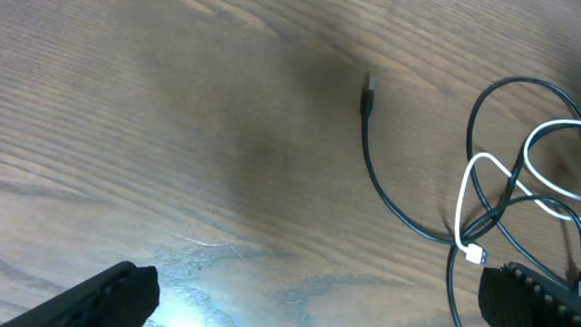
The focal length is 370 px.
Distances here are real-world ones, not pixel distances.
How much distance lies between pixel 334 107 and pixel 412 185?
99 mm

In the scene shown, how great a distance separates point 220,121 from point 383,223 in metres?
0.16

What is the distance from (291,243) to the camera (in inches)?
11.95

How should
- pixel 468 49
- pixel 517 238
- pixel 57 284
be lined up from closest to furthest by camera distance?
pixel 57 284, pixel 517 238, pixel 468 49

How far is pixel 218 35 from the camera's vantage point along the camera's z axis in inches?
13.05

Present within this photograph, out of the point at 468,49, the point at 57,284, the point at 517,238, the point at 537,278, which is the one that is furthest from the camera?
the point at 468,49

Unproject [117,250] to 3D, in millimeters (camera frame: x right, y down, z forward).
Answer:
(-128, 65, 289)

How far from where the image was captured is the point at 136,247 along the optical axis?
0.29 m

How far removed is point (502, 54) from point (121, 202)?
15.22 inches

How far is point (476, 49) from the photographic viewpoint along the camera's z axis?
0.36m

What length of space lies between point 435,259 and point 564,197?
0.506ft

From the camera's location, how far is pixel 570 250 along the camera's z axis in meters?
0.33

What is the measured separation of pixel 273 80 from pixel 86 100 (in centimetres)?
15.2

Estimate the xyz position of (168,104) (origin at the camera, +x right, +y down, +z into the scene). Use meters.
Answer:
(-0.101, -0.049, 0.315)

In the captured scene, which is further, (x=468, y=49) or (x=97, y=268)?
(x=468, y=49)

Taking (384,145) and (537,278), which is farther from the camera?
(384,145)

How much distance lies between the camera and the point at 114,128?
305mm

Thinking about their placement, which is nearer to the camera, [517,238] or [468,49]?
[517,238]

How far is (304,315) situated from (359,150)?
143 mm

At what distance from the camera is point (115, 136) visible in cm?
30.4

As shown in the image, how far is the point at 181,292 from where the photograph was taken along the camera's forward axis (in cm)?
28.8

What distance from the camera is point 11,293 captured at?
0.28m

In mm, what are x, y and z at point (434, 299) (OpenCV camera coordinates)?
(123, 116, 308)
